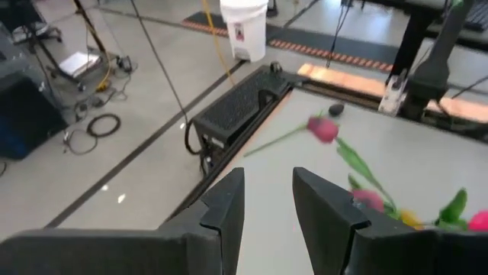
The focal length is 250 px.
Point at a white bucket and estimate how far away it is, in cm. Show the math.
Location: (244, 28)
Opposite edges: (227, 31), (265, 31)
Apparent span = 265 - 227 = 38 px
True span: about 38.3 cm
Distance = focal length * true span / apparent span = 250 * 38.3 / 38 = 252.0 cm
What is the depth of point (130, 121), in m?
2.170
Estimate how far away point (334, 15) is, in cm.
323.6
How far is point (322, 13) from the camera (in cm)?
333.3
